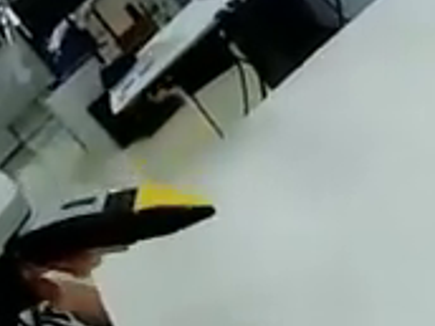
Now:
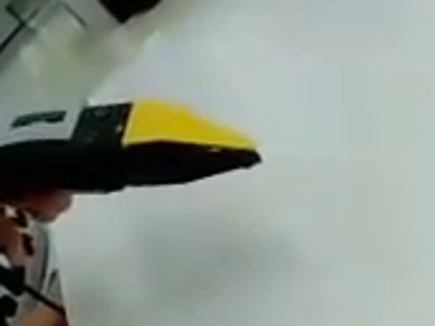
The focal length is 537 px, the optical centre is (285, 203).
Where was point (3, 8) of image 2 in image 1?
[4, 127]
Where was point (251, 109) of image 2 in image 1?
[272, 240]
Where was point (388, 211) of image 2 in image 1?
[366, 301]
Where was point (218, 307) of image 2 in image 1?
out of view
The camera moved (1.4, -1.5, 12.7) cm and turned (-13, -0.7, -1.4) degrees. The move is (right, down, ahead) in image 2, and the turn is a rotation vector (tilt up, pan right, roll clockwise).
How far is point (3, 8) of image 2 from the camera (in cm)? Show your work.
Match in image 1: (4, 127)
Lens distortion: too large to triangulate
Depth by eye ≈ 433.6 cm
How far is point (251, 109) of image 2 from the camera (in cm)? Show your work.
Match in image 1: (272, 240)
Lens distortion: small
Corrected for the turn = (272, 240) rotated by (13, 0.7, 1.4) degrees = (279, 117)
Shift in x = 279 - 251 = 28 px
Pixels from centre = 279 - 285 = -6 px
Depth = (focal length × move right - pixels from centre × move ahead) / shift = (537 × 1.4 - (-6) × 12.7) / 28 = (751.8 - (-76.2)) / 28 = 828 / 28 = 29.6 cm
